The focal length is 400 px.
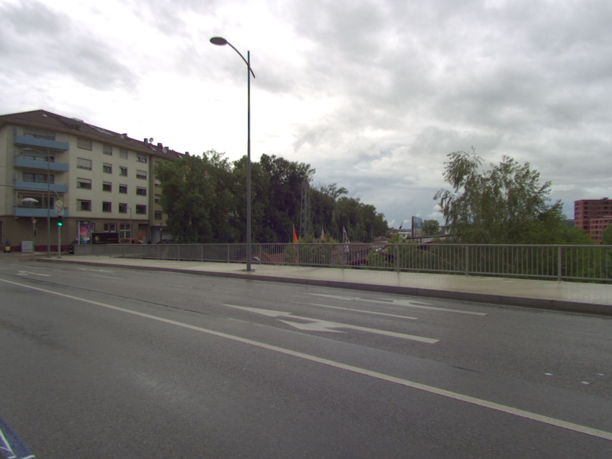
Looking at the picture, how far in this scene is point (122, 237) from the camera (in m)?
68.9

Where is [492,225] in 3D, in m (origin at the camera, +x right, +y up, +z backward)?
(8.73, 0.19, -18.54)

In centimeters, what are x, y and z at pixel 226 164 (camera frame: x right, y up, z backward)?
(-1263, 1011, -6290)

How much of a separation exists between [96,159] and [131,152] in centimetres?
848

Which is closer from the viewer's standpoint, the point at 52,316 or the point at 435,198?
the point at 52,316

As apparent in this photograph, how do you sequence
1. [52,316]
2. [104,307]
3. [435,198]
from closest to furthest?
[52,316]
[104,307]
[435,198]

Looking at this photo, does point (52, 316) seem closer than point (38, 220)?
Yes

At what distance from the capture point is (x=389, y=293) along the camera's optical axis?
1120 centimetres

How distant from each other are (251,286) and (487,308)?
27.3 feet

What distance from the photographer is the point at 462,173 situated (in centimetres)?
1918

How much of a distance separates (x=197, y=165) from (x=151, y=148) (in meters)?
29.7

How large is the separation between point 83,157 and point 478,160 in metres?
56.5

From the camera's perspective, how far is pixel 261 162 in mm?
72634

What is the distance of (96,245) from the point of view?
2120 inches

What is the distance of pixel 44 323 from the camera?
29.9ft

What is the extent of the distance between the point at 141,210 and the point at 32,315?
62773 mm

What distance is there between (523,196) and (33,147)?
57963 millimetres

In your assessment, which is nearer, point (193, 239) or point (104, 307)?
point (104, 307)

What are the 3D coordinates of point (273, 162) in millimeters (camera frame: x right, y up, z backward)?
(-6014, 12186, -74075)

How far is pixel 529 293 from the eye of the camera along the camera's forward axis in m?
10.1

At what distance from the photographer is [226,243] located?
56960mm

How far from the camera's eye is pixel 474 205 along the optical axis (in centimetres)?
1882

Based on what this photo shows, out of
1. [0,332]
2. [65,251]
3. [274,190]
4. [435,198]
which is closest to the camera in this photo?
[0,332]
